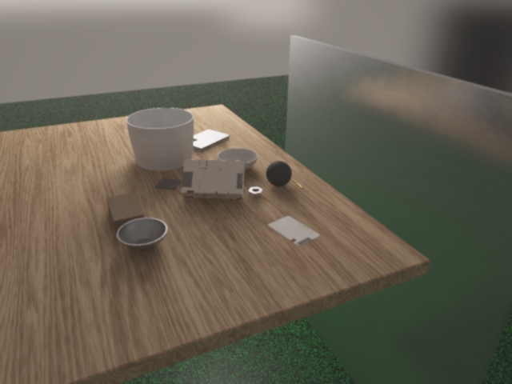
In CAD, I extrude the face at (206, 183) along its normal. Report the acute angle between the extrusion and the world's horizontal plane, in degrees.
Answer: 48
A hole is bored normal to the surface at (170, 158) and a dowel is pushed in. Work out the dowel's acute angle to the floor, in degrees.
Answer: 8
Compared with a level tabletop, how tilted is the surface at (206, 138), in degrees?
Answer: 0
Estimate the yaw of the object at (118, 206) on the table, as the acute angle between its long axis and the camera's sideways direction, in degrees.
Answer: 65
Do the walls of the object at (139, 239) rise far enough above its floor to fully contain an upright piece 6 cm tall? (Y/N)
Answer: N
